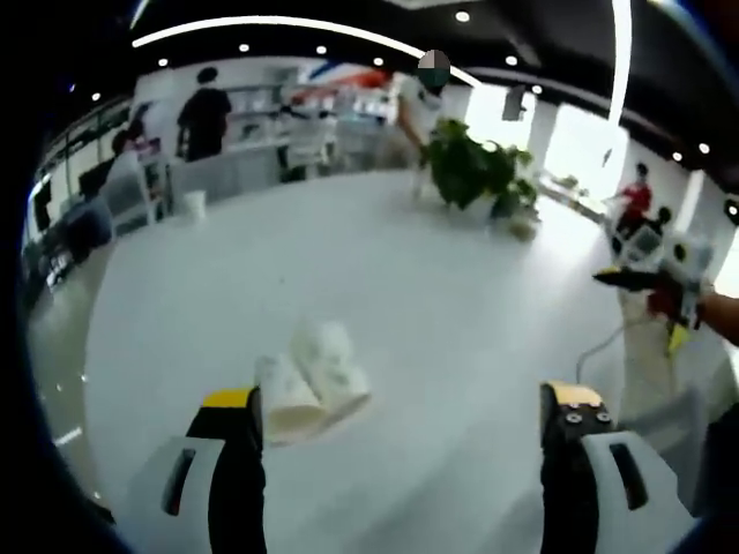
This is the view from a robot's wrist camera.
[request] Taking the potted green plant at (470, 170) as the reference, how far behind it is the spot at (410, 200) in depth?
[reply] 25.2 centimeters
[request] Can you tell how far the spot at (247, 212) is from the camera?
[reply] 62.5 centimeters
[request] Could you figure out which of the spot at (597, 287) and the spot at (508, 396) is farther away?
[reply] The spot at (597, 287)
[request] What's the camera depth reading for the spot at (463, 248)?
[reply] 59.9 centimeters
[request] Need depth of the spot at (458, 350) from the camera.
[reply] 34.3 centimeters
